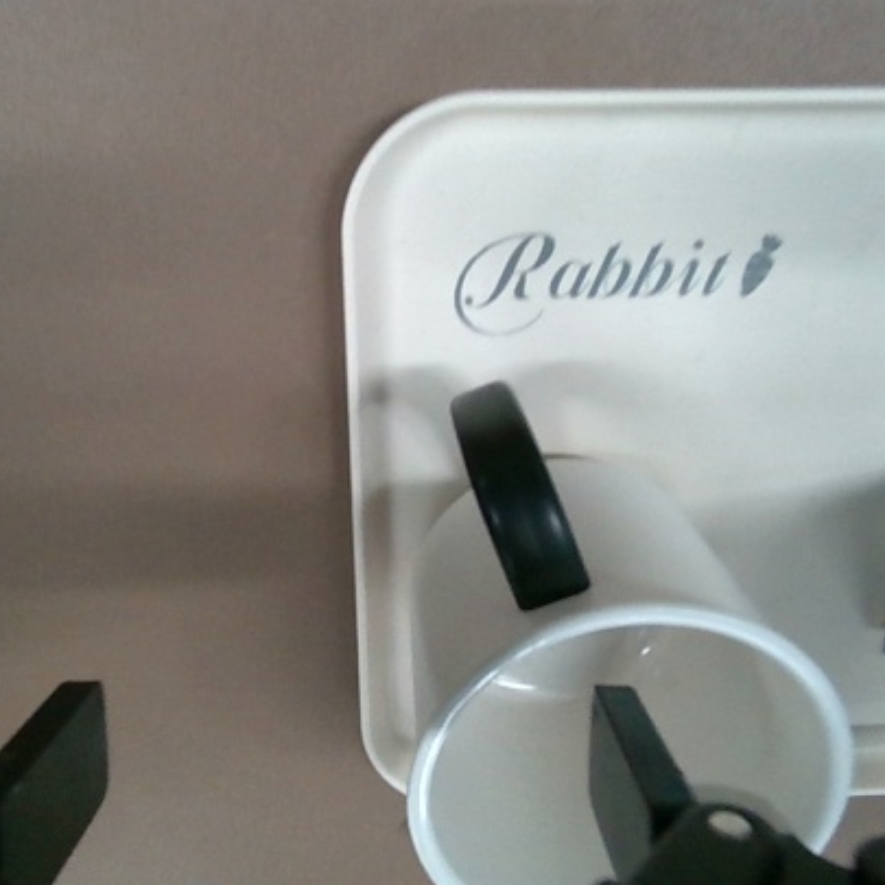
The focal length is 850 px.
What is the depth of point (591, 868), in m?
0.209
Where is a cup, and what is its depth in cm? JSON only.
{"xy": [569, 604], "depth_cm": 17.2}
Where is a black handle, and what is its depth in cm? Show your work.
Position in the image: (518, 497)
Edge pixels: (475, 390), (557, 600)
Apparent size = √((557 − 475)² + (600 − 390)²) = 225 px
Physical size ≈ 4.9 cm
Depth = focal length × physical size ÷ apparent size = 850 × 4.9 ÷ 225 = 18.5 cm
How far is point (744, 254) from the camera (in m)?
0.225
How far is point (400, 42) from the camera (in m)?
0.207
